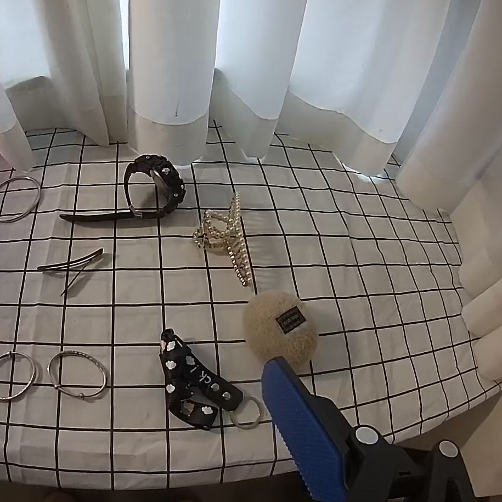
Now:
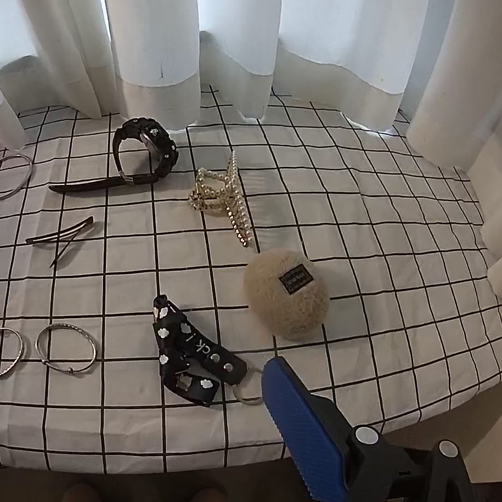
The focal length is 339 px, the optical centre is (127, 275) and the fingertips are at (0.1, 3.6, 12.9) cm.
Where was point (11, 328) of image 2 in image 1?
[22, 352]
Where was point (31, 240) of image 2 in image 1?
[43, 268]
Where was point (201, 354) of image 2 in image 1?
[202, 384]
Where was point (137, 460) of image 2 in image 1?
[144, 477]
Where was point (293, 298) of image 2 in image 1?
[288, 337]
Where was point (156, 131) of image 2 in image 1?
[167, 170]
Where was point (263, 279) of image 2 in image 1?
[262, 319]
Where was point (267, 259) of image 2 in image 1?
[266, 300]
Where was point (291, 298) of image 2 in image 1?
[286, 337]
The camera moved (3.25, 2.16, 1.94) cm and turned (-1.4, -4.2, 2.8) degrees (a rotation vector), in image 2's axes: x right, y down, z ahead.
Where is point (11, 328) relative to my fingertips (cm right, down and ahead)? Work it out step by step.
Same point in image 1: (22, 352)
Lens distortion: small
With the camera's turn undone = (22, 352) rotated by (1.4, 4.2, -2.8) degrees = (53, 346)
Shift in x = 53 - 11 = 42 px
Pixels from centre = 53 - 127 = -74 px
Depth = (focal length * move right - pixels from centre * move ahead) / shift = (339 * 3.25 - (-74) * 1.94) / 42 = (1101.75 - (-143.56)) / 42 = 1245.31 / 42 = 29.7 cm
Right of the camera ~ -10.8 cm
Down from the camera ~ 4.9 cm
Offset = (right, down, depth) - fingertips = (-10.8, 4.9, 29.7) - (0.1, 3.6, 12.9) = (-10.9, 1.3, 16.8) cm
Would the fingertips close on that exact spot? no
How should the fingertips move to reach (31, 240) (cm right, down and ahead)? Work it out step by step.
Same point in image 1: (43, 268)
Lens distortion: small
With the camera's turn undone = (43, 268) rotated by (1.4, 4.2, -2.8) degrees = (68, 263)
Shift in x = 68 - 31 = 37 px
Pixels from centre = 68 - 127 = -59 px
Depth = (focal length * move right - pixels from centre * move ahead) / shift = (339 * 3.25 - (-59) * 1.94) / 37 = (1101.75 - (-114.46)) / 37 = 1216.21 / 37 = 32.9 cm
Right of the camera ~ -9.7 cm
Down from the camera ~ -3.5 cm
Offset = (right, down, depth) - fingertips = (-9.7, -3.5, 32.9) - (0.1, 3.6, 12.9) = (-9.8, -7.1, 20.0) cm
Would the fingertips close on that exact spot? no
